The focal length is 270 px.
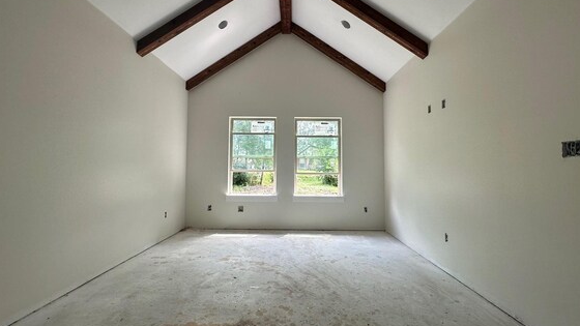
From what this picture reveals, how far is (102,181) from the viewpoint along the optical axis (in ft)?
9.95

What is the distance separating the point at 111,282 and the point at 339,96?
470 cm

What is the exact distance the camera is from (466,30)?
2.74 m

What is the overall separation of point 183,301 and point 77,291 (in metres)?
1.11

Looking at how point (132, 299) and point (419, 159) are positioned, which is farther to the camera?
point (419, 159)

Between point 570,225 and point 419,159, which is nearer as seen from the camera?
point 570,225

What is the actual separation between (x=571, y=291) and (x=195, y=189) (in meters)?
5.25

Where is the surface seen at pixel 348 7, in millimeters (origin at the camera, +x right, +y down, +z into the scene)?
(840, -2234, 3737)

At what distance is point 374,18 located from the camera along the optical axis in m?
3.68

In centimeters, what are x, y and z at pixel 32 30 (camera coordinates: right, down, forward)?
(-213, -110, 219)

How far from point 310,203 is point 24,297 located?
412 cm

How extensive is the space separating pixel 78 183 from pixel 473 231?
3.97 meters

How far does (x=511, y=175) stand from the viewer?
219 cm

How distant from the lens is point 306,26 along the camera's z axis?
5.14 m

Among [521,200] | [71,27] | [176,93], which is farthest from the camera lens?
[176,93]

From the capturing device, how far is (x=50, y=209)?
237 centimetres

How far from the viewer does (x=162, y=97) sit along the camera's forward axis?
4381 millimetres

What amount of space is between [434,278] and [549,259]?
1266 millimetres

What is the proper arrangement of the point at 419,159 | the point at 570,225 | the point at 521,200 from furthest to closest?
the point at 419,159, the point at 521,200, the point at 570,225

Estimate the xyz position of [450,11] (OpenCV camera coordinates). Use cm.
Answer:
(180, -171, 293)

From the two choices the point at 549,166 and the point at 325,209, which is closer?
the point at 549,166

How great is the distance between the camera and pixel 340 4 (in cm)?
380

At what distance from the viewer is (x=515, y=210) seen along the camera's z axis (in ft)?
7.05
